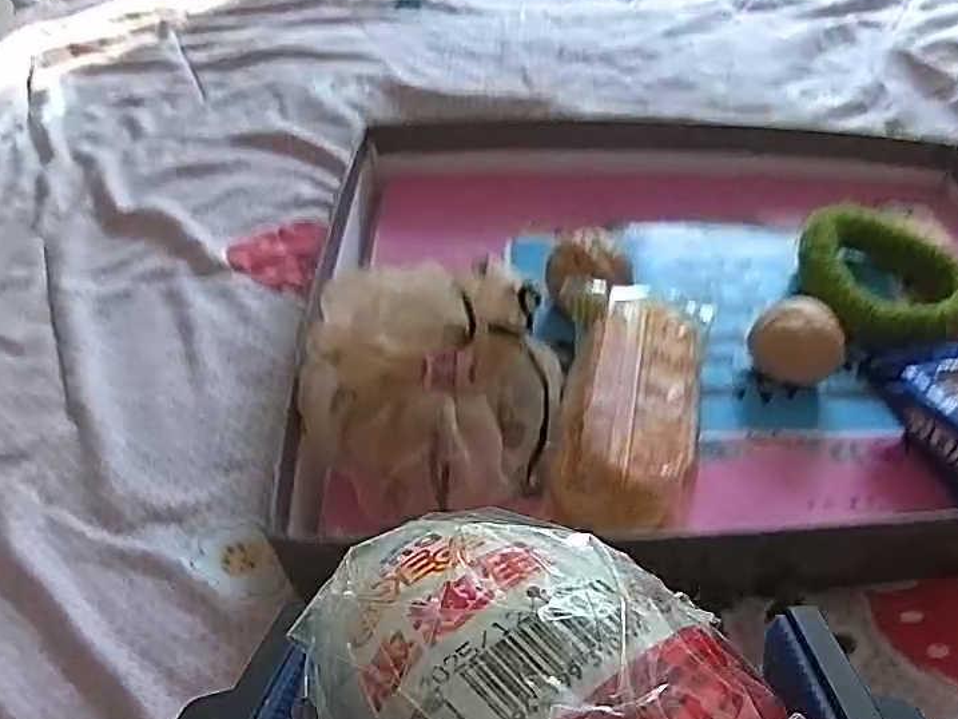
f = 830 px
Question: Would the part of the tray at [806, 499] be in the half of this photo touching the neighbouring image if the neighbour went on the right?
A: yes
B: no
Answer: A

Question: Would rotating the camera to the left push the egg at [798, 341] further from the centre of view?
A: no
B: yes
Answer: B

